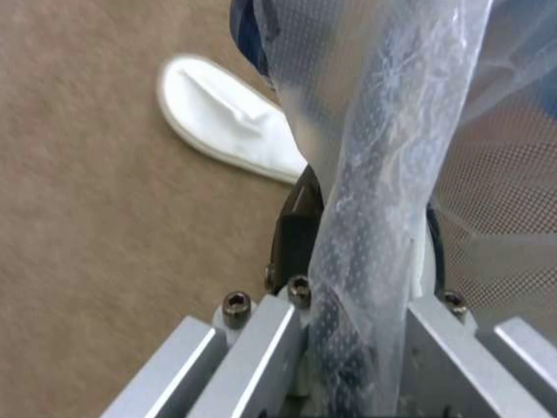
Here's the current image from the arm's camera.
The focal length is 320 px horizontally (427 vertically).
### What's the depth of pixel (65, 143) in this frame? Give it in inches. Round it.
Somewhere near 16 in.

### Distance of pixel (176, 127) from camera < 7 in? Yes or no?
No.

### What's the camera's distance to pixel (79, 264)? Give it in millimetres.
It's 382 mm away.

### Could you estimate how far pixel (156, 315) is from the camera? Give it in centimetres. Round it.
The depth is 39 cm.

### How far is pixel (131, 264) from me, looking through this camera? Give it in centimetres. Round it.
40 cm.

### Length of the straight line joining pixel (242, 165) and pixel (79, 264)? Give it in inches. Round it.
The distance is about 9 in.

